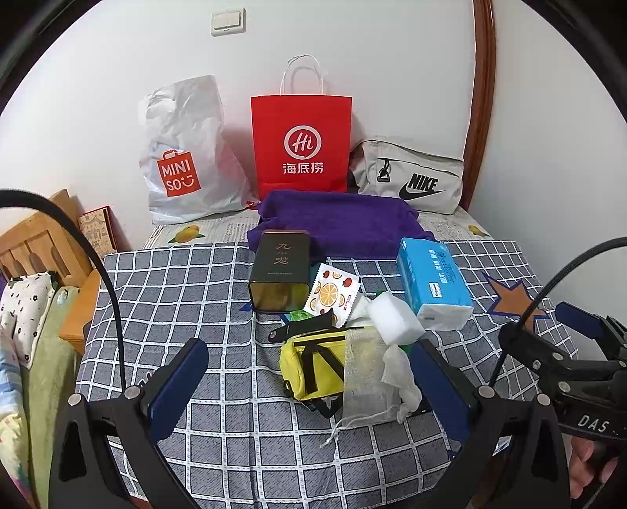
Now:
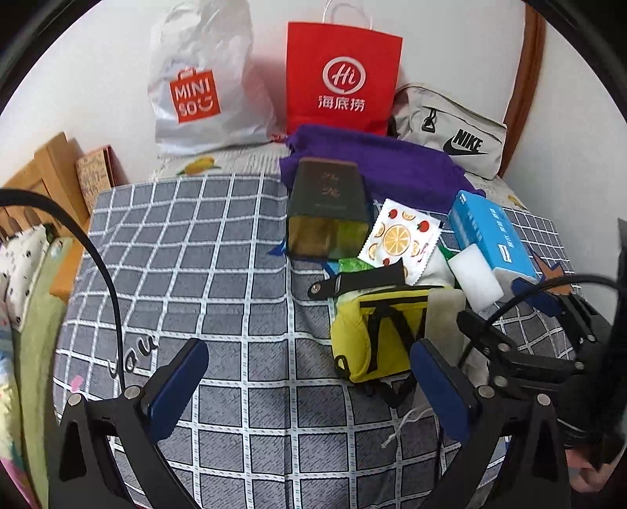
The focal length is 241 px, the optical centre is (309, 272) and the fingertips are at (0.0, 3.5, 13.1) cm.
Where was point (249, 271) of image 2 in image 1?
[226, 323]
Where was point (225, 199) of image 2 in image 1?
[208, 266]
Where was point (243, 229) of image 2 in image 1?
[221, 291]
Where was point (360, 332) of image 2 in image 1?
[294, 363]
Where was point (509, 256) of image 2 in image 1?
[439, 292]
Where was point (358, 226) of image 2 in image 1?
[303, 286]
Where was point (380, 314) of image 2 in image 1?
[310, 350]
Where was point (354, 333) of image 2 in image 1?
[291, 364]
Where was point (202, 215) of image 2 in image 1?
[191, 279]
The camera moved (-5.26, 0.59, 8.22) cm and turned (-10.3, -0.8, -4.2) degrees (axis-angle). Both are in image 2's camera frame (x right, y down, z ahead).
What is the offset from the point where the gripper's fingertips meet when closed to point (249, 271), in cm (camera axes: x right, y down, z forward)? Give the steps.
In image 1: (226, 323)
Lens distortion: too large to triangulate
Estimated depth ≈ 24.5 cm
Right of the camera ≈ -6.3 cm
Down from the camera ≈ -0.1 cm
From the fingertips = (right, down, depth) - fingertips = (-6.3, -0.1, 24.5) - (0.0, 3.5, 13.1) = (-6.3, -3.6, 11.4) cm
Is that point where the fingertips would close? no
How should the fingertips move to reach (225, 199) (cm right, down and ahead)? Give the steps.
In image 1: (208, 266)
Lens distortion: too large to triangulate
Estimated depth ≈ 30.5 cm
Right of the camera ≈ -11.5 cm
Down from the camera ≈ -9.9 cm
From the fingertips = (right, down, depth) - fingertips = (-11.5, -9.9, 30.5) - (0.0, 3.5, 13.1) = (-11.5, -13.4, 17.4) cm
Is that point where the fingertips would close? no
